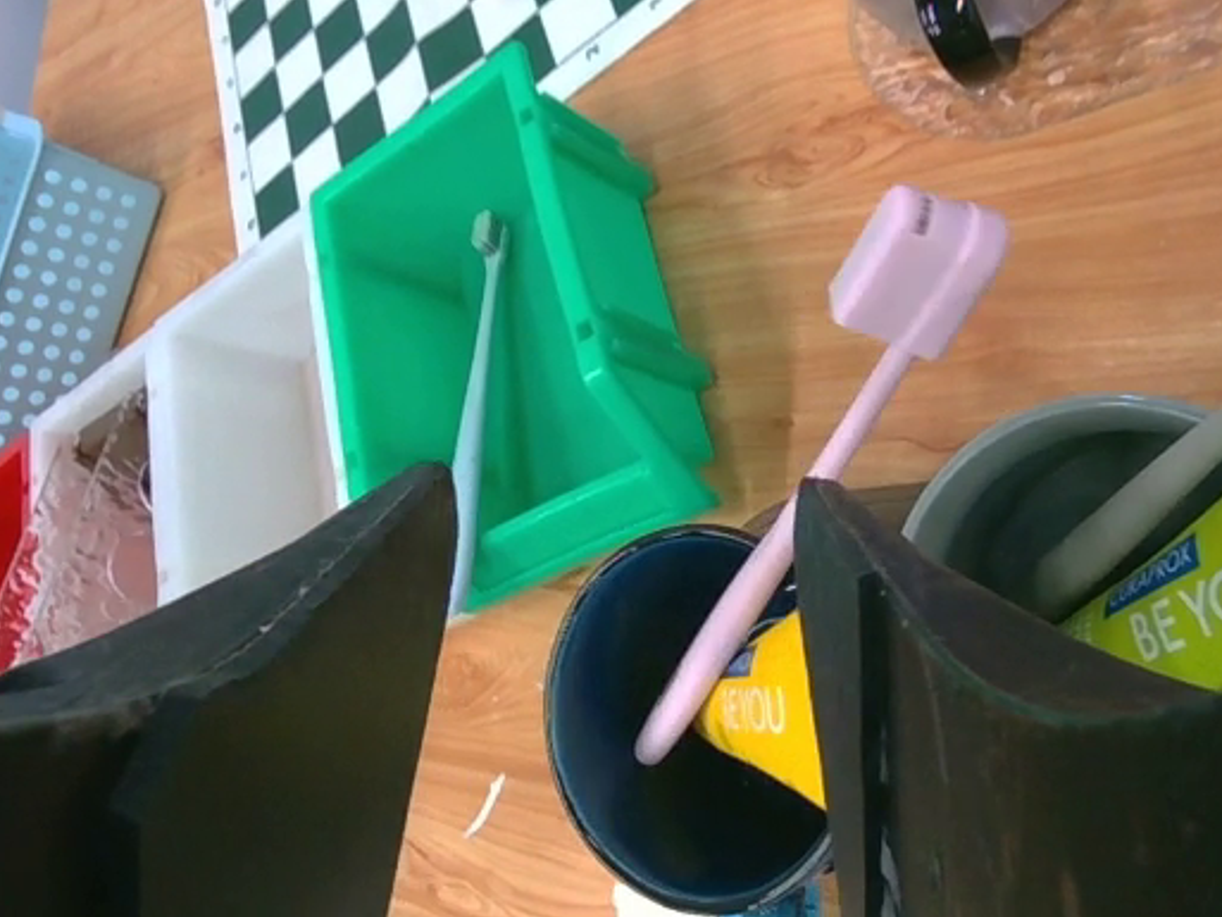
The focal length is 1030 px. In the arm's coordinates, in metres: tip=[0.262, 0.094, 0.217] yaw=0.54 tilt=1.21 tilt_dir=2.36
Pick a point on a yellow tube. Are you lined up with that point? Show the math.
Yellow tube: at (751, 722)
Spot straight below the gripper: (1021, 565)
Offset right in the image ≈ -0.029 m
Offset up in the image ≈ -0.039 m
Image right, in the arm's axes = (cos(yaw), sin(yaw)) = (cos(0.54), sin(0.54)) = (0.858, 0.514)
Image up, in the arm's axes = (-sin(yaw), cos(yaw)) = (-0.514, 0.858)
Move = offset right × image right + offset up × image up = -0.029 × (0.858, 0.514) + (-0.039) × (-0.514, 0.858) = (-0.005, -0.048) m
Target = tip + move = (0.262, 0.094) + (-0.005, -0.048) = (0.257, 0.046) m
Length of the move = √((-0.005)² + (-0.048)²) = 0.048 m
Lined up (within 0.02 m)? 0.048 ≥ 0.02, so no
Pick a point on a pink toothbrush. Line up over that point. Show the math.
Pink toothbrush: at (927, 253)
Spot straight below the gripper: (1021, 565)
Offset right in the image ≈ 0.030 m (as if seen from straight overhead; perspective puts the point's pixel left of the landing spot)
Offset up in the image ≈ 0.048 m
Image right, in the arm's axes = (cos(yaw), sin(yaw)) = (cos(0.54), sin(0.54)) = (0.858, 0.514)
Image up, in the arm's axes = (-sin(yaw), cos(yaw)) = (-0.514, 0.858)
Move = offset right × image right + offset up × image up = 0.030 × (0.858, 0.514) + 0.048 × (-0.514, 0.858) = (0.001, 0.057) m
Target = tip + move = (0.262, 0.094) + (0.001, 0.057) = (0.263, 0.151) m
Length of the move = √(0.001² + 0.057²) = 0.057 m
Lined up already (within 0.02 m)? 0.057 ≥ 0.02, so no
